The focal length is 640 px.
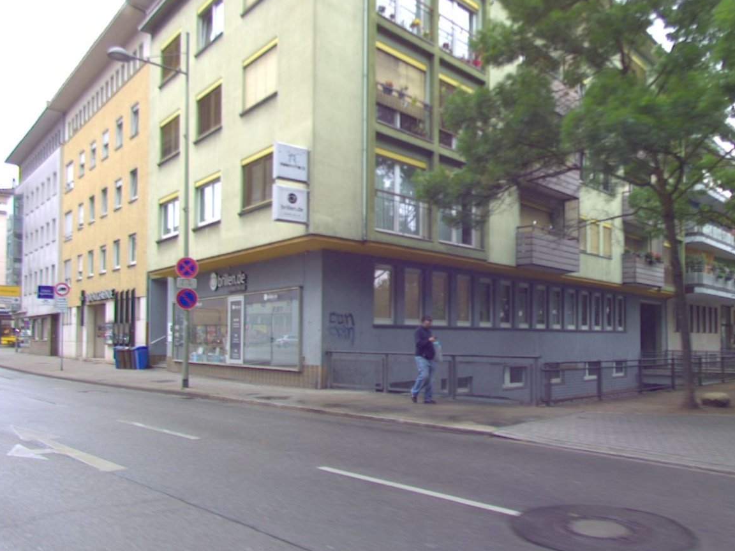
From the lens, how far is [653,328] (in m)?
35.0

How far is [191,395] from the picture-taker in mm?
16835

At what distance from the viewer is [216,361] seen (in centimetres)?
2276

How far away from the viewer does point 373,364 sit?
15617 mm

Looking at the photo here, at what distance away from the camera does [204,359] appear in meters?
23.4

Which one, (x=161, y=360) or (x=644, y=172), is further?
(x=161, y=360)

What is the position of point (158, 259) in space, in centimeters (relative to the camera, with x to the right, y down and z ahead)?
(-764, -55, 2472)

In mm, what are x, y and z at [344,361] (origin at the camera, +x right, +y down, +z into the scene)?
(-563, 2160, 16513)

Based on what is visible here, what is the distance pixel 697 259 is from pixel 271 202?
2774cm

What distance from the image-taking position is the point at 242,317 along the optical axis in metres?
20.8

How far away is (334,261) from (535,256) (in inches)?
310

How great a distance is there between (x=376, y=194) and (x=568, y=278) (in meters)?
11.0

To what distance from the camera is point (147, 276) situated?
94.5ft

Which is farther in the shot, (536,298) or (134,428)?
(536,298)

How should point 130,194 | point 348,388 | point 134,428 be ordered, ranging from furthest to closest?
point 130,194, point 348,388, point 134,428

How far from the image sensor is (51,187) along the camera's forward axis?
45.2 m

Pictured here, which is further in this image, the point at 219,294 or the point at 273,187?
the point at 219,294

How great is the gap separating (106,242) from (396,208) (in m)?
21.3

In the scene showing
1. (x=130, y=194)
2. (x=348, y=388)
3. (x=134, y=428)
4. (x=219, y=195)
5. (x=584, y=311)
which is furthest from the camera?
(x=130, y=194)

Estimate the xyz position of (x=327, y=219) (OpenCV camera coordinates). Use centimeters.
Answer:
(-94, -134, 1608)

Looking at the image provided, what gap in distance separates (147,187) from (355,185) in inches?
612

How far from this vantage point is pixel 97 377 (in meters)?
26.8

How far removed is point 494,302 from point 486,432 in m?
4.56
